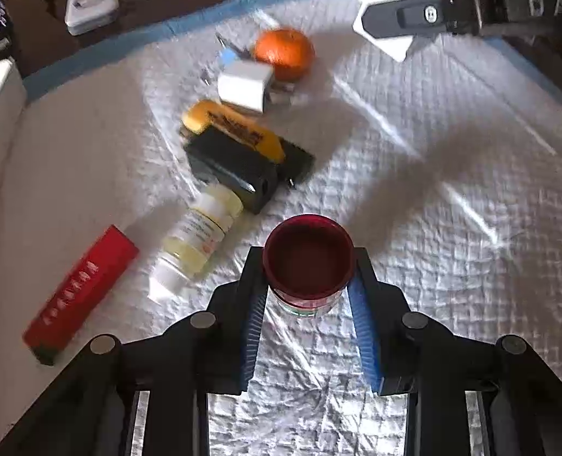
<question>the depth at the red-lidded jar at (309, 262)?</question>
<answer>Approximately 4.4 inches.</answer>
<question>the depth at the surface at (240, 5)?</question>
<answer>Approximately 10.3 inches.</answer>
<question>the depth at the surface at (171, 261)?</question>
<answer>Approximately 5.5 inches.</answer>
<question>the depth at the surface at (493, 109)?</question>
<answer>Approximately 8.5 inches.</answer>
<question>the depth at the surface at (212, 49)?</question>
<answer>Approximately 9.1 inches.</answer>
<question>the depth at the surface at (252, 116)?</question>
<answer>Approximately 7.9 inches.</answer>
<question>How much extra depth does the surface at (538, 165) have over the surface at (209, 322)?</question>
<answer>Approximately 4.5 inches.</answer>
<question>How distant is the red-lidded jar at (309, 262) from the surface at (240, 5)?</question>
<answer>Approximately 10.6 inches.</answer>
